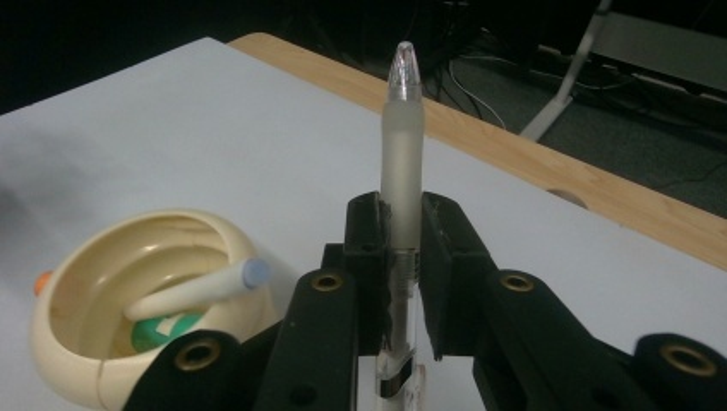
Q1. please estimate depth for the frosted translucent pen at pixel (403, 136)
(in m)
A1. 0.082 m.

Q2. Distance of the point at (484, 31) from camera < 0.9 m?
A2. No.

